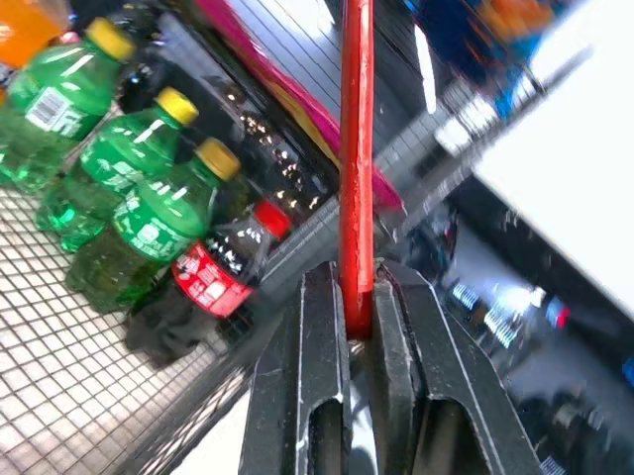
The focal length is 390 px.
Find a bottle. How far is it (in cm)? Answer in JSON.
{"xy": [133, 148], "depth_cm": 30.3}
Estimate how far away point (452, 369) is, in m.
0.062
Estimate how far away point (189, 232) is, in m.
0.296
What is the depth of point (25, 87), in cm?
28.4
